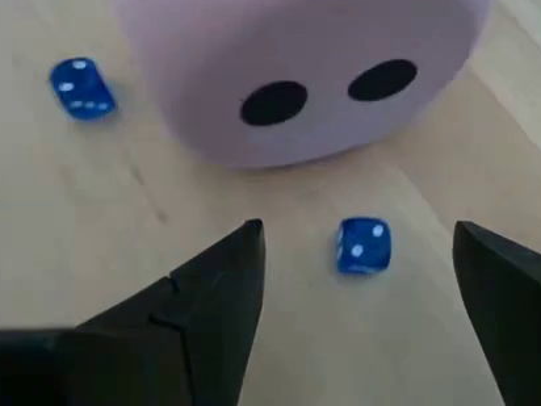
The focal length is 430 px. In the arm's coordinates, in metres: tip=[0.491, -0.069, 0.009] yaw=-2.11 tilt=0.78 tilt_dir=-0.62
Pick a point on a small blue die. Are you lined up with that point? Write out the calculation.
Small blue die: at (363, 239)
Going straight down, the gripper lands at: (358, 248)
Gap right in the picture ≈ 0.002 m
Gap up in the picture ≈ 0.003 m
Picture right, in the arm's axes = (cos(yaw), sin(yaw)) = (cos(-2.11), sin(-2.11)) = (-0.513, -0.858)
Picture up, in the arm's axes = (-sin(yaw), cos(yaw)) = (0.858, -0.513)
Move = gap right × picture right + gap up × picture up = 0.002 × (-0.513, -0.858) + 0.003 × (0.858, -0.513) = (0.002, -0.003) m
Goal = tip + move = (0.491, -0.069) + (0.002, -0.003) = (0.493, -0.072) m
Length of the move = √(0.002² + (-0.003)²) = 0.004 m
Lined up (within 0.02 m)? 0.004 < 0.02, so yes
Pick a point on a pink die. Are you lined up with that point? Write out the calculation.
Pink die: at (302, 32)
Going straight down, the gripper lands at: (358, 248)
Gap right in the picture ≈ -0.018 m
Gap up in the picture ≈ 0.026 m
Picture right, in the arm's axes = (cos(yaw), sin(yaw)) = (cos(-2.11), sin(-2.11)) = (-0.513, -0.858)
Picture up, in the arm's axes = (-sin(yaw), cos(yaw)) = (0.858, -0.513)
Move = gap right × picture right + gap up × picture up = -0.018 × (-0.513, -0.858) + 0.026 × (0.858, -0.513) = (0.032, 0.002) m
Goal = tip + move = (0.491, -0.069) + (0.032, 0.002) = (0.523, -0.067) m
Length of the move = √(0.032² + 0.002²) = 0.032 m
Lined up (within 0.02 m)? 0.032 ≥ 0.02, so no
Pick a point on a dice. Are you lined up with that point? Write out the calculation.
Dice: at (78, 82)
Going straight down, the gripper lands at: (358, 248)
Gap right in the picture ≈ -0.085 m
Gap up in the picture ≈ 0.049 m
Picture right, in the arm's axes = (cos(yaw), sin(yaw)) = (cos(-2.11), sin(-2.11)) = (-0.513, -0.858)
Picture up, in the arm's axes = (-sin(yaw), cos(yaw)) = (0.858, -0.513)
Move = gap right × picture right + gap up × picture up = -0.085 × (-0.513, -0.858) + 0.049 × (0.858, -0.513) = (0.086, 0.048) m
Goal = tip + move = (0.491, -0.069) + (0.086, 0.048) = (0.577, -0.021) m
Length of the move = √(0.086² + 0.048²) = 0.098 m
Lined up (within 0.02 m)? 0.098 ≥ 0.02, so no
